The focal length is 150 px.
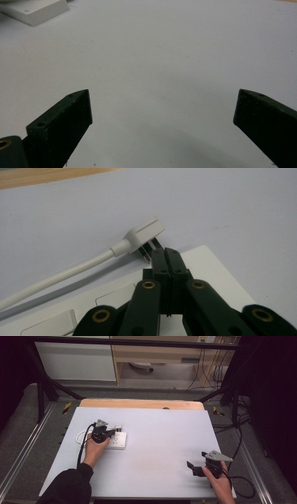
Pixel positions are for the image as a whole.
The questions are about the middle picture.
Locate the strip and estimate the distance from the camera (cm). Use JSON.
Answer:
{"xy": [218, 273], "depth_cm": 12.7}

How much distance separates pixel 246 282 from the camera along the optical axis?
0.153 meters

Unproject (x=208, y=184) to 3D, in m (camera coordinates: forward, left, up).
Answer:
(0.256, -0.101, 0.115)

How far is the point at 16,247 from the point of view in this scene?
0.152m

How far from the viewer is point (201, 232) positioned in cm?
18.9

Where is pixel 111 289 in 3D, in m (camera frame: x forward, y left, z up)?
(0.110, 0.027, -0.027)

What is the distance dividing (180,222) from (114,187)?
11.4 cm

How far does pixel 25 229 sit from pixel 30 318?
11.5 cm

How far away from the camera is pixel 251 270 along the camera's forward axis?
0.532 ft

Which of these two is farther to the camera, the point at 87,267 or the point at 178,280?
the point at 87,267

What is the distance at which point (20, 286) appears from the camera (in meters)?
0.130

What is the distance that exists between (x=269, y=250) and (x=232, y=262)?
0.057m

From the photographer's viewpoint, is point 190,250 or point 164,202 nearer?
point 190,250

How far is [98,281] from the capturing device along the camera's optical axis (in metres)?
0.140

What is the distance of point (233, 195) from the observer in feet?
0.797

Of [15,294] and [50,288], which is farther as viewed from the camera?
[50,288]

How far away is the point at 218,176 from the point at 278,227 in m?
0.134

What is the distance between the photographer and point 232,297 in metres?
0.116

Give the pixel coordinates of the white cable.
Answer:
(63, 274)
